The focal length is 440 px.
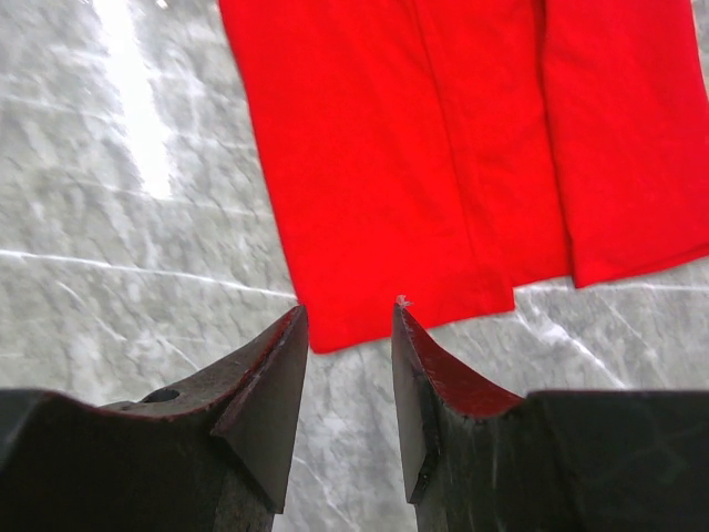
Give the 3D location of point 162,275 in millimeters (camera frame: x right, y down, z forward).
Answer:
(-108, 6, 233)

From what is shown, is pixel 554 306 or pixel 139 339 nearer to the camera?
pixel 139 339

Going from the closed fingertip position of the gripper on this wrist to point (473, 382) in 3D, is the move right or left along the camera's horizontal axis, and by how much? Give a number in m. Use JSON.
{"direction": "right", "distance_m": 0.027}

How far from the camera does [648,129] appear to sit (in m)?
0.249

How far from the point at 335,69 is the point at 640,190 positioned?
0.188m

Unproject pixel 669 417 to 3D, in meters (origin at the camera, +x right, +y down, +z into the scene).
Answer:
(0.023, 0.012, 0.033)

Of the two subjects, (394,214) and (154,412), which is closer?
(154,412)

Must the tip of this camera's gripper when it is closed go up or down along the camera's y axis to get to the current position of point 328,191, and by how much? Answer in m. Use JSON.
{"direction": "up", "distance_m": 0.057}

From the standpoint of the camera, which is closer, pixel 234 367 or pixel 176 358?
pixel 234 367

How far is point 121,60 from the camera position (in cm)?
22.4

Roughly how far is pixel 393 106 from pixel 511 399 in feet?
0.642

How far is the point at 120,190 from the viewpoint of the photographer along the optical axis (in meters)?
0.228

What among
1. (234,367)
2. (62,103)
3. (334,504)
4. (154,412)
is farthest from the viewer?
(334,504)

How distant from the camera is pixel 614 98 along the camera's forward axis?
24.6 centimetres

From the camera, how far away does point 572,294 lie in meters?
0.259

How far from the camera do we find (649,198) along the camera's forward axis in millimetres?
252

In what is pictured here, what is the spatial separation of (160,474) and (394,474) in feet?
0.751

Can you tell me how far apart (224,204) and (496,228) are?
0.152 m

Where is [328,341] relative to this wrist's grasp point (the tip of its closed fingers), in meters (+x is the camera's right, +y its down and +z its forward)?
(-0.014, 0.025, 0.091)

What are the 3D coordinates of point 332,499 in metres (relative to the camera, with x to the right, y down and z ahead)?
(-0.018, 0.137, 0.252)

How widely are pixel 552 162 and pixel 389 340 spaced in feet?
0.456

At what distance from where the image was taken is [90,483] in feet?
0.131

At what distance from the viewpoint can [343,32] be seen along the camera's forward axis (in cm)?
23.0

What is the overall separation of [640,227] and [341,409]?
20.3 cm

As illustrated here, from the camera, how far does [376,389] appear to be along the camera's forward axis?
0.250m

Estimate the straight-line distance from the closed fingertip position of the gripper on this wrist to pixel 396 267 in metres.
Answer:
0.098

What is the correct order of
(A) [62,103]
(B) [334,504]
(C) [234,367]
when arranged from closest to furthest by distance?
(C) [234,367]
(A) [62,103]
(B) [334,504]
